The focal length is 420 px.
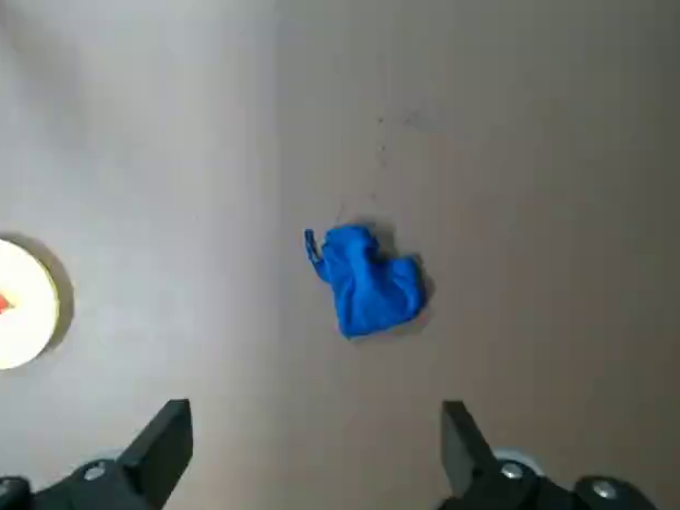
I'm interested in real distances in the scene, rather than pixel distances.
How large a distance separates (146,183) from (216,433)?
0.363 metres

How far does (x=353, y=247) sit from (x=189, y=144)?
0.853 ft

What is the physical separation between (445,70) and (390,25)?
0.088 m

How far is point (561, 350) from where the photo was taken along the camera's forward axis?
555 millimetres

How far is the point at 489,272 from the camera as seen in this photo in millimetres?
551

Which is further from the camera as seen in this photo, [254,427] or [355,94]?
[254,427]

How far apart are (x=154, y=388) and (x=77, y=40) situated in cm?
48.2

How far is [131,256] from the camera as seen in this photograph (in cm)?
58.1

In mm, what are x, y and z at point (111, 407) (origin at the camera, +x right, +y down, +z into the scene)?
(-330, 220, 607)

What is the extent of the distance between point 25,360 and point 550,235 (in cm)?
73.9

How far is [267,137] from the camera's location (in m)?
0.552

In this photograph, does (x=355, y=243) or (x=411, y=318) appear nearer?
(x=355, y=243)

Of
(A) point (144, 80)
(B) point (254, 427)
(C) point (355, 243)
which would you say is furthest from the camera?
(B) point (254, 427)

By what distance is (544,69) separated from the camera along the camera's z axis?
0.520m

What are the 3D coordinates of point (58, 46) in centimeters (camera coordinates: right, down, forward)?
(-37.3, -27.6, 55.8)

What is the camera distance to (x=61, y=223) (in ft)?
1.914

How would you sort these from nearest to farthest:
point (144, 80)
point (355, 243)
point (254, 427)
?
point (355, 243) → point (144, 80) → point (254, 427)

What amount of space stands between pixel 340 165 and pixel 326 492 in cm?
46.0

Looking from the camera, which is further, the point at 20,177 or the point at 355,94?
the point at 20,177

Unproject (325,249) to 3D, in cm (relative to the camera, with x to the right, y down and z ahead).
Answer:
(-1.9, -0.8, 54.6)

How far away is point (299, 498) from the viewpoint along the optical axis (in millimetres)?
603

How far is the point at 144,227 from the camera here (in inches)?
22.67

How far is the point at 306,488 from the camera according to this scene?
60.0 centimetres
